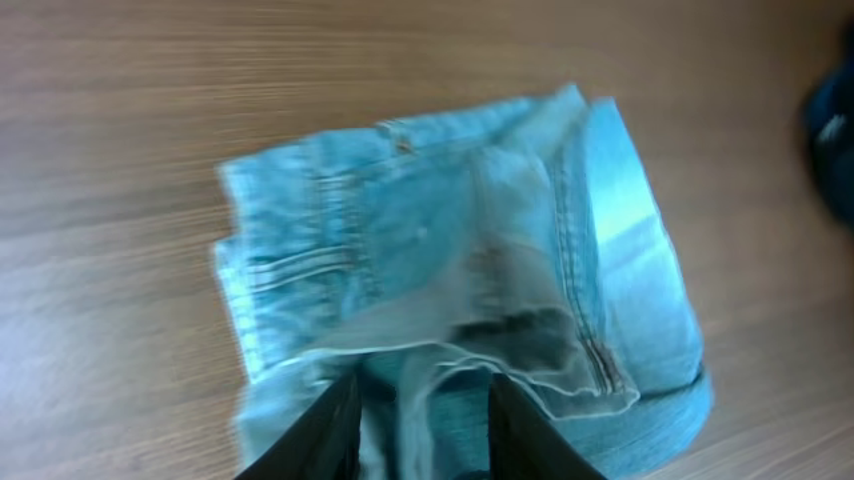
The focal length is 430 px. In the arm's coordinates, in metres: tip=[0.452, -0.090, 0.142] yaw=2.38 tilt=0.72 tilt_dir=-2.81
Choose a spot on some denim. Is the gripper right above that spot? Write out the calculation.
Denim: at (446, 254)
Going straight down, the gripper lands at: (331, 352)
Gap right in the image ≈ 0.064 m
Gap up in the image ≈ 0.052 m
Image right, in the arm's axes = (cos(yaw), sin(yaw)) = (cos(2.38), sin(2.38)) = (-0.724, 0.690)
Image up, in the arm's axes = (-sin(yaw), cos(yaw)) = (-0.690, -0.724)
Move = gap right × image right + gap up × image up = 0.064 × (-0.724, 0.690) + 0.052 × (-0.690, -0.724) = (-0.082, 0.007) m
New position = tip + move = (0.452, -0.090) + (-0.082, 0.007) = (0.370, -0.083) m
Distance to move = √((-0.082)² + 0.007²) = 0.082 m
Lined up (within 0.02 m)? 0.082 ≥ 0.02, so no
